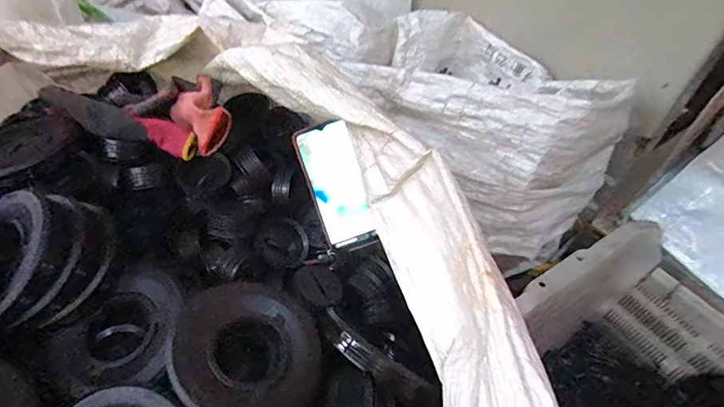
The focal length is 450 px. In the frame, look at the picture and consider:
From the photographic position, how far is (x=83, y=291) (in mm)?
400

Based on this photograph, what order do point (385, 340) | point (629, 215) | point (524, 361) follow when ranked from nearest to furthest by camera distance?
point (524, 361) → point (385, 340) → point (629, 215)

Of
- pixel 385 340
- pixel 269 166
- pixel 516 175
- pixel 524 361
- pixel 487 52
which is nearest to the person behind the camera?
pixel 524 361

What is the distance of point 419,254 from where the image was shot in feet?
1.445

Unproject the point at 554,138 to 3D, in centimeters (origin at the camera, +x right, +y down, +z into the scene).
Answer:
(24.9, -8.3, 62.6)

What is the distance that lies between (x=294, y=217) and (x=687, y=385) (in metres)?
0.599

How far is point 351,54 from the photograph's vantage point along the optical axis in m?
0.958

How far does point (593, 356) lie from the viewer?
0.901m

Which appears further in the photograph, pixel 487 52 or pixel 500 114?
pixel 487 52

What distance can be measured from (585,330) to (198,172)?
0.791m

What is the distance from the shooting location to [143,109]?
1.736 feet

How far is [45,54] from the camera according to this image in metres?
0.522

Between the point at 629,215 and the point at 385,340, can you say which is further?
the point at 629,215

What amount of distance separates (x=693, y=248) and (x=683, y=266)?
32 millimetres

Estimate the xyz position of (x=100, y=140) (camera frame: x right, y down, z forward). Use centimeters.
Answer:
(-30.7, -7.3, 51.2)

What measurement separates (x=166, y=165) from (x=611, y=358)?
0.859 metres

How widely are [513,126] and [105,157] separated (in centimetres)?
51.8

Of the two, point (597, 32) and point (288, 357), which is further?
point (597, 32)

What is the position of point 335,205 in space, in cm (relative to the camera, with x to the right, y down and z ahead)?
(-3.6, 0.4, 58.1)

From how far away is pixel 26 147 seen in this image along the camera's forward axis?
1.594 feet

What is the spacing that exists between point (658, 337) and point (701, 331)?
0.082 metres

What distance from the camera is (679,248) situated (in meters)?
0.788

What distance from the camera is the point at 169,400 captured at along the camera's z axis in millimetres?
342
